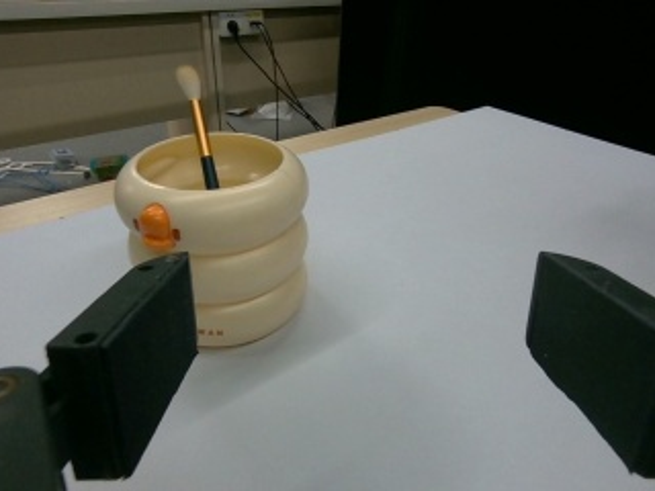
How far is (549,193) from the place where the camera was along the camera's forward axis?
1.449 feet

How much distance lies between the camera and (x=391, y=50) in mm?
1394

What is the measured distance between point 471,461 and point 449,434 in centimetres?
1.5

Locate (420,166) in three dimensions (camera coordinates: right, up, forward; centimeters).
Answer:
(10.2, 8.6, 48.4)

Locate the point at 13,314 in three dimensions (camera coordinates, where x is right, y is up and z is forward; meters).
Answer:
(-0.196, -0.043, 0.273)

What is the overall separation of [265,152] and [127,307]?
20.1 centimetres

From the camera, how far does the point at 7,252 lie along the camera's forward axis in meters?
0.33

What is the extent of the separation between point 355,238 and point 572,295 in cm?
27.5

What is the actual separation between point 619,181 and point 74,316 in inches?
20.49

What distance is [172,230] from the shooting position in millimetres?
201

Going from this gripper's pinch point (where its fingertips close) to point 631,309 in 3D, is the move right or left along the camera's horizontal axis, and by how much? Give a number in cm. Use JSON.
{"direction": "right", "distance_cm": 4.0}

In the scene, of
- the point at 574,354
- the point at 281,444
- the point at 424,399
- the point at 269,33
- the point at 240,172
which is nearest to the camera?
the point at 574,354

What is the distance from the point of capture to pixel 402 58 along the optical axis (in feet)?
4.52

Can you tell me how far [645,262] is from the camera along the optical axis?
13.54 inches

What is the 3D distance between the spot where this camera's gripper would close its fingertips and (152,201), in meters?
0.13

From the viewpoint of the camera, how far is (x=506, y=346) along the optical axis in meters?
0.26

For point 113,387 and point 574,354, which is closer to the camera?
point 113,387

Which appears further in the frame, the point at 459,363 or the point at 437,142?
the point at 437,142

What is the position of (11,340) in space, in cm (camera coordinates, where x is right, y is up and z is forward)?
(-18.4, -5.5, 25.5)

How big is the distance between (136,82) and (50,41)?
25.8 cm

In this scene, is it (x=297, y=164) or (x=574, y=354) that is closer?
(x=574, y=354)

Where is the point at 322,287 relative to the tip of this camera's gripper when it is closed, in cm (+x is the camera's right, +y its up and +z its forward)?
(-1.4, -2.2, 19.1)

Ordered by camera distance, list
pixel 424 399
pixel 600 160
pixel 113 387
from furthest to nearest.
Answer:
pixel 600 160 > pixel 424 399 > pixel 113 387

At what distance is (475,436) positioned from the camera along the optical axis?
21.3cm

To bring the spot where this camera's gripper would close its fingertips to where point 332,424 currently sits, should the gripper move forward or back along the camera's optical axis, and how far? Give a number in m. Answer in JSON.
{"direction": "forward", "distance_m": 0.103}

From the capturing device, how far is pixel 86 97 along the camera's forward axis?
4.568 feet

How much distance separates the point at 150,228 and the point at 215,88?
1555 millimetres
